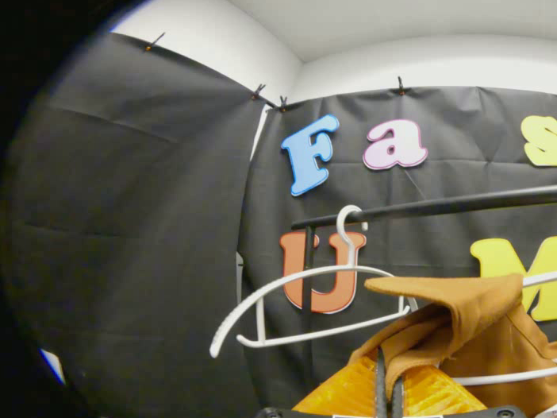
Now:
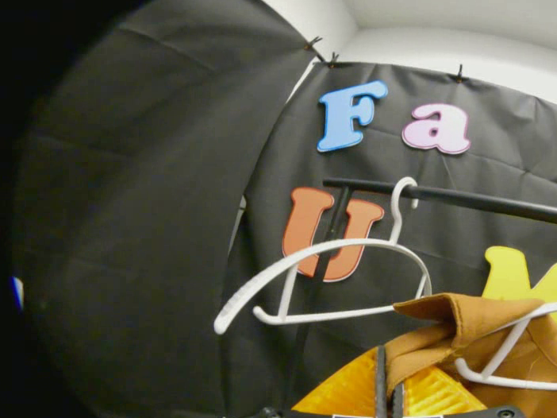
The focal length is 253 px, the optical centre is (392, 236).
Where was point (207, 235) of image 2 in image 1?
[215, 293]
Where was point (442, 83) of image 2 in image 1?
[387, 99]
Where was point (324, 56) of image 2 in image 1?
[273, 102]
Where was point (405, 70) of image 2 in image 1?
[350, 96]
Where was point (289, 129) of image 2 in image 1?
[261, 182]
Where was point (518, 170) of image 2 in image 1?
[480, 162]
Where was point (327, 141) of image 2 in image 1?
[298, 184]
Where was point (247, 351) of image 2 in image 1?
[283, 391]
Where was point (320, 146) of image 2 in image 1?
[293, 191]
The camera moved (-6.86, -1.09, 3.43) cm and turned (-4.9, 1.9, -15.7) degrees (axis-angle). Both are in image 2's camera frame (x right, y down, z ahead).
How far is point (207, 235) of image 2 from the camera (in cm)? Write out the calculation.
In image 1: (215, 293)
Lens distortion: too large to triangulate
Depth by eye: about 62.8 cm
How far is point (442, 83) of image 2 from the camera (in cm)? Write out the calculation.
In image 1: (387, 99)
Lens distortion: too large to triangulate
Depth by eye: about 80.0 cm
